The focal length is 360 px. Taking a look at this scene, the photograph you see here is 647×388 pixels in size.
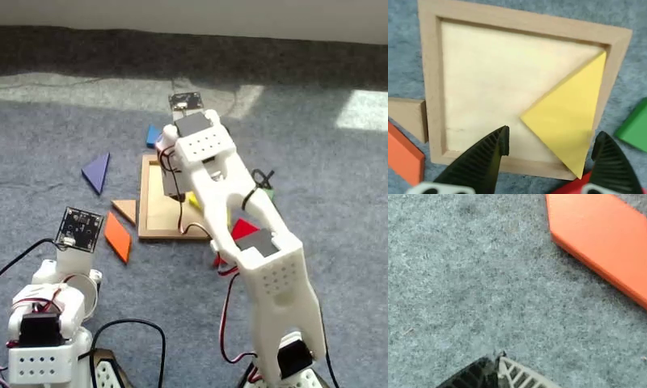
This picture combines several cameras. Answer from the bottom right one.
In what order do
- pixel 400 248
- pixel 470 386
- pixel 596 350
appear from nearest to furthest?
pixel 470 386, pixel 596 350, pixel 400 248

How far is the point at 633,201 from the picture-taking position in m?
0.141

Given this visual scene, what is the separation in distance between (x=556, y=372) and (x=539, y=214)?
0.063 m

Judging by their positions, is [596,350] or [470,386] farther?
[596,350]

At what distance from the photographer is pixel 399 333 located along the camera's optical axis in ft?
0.487

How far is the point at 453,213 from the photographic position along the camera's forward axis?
0.153 metres

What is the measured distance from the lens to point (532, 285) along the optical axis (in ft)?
0.467

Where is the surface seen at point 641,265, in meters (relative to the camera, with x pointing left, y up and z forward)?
(-0.043, 0.009, 0.128)

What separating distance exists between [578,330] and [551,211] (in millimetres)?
46

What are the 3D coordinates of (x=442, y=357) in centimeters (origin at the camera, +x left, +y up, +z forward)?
(3.0, -2.6, 14.4)

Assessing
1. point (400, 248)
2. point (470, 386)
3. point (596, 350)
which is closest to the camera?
point (470, 386)

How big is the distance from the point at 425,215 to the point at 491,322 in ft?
0.178

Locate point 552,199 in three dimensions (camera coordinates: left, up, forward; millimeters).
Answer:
(-13, 34, 137)

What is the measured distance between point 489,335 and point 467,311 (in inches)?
0.53

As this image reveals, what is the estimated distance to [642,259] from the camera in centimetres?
12.8

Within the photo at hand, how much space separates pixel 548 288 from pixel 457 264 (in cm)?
3.9

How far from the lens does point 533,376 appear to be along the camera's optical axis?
0.113m

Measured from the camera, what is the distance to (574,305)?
13.8 centimetres

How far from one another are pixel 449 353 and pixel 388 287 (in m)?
0.039

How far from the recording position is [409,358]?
5.74 inches

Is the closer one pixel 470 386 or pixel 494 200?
pixel 470 386

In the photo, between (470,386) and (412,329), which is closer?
(470,386)

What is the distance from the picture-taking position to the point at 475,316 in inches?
5.67
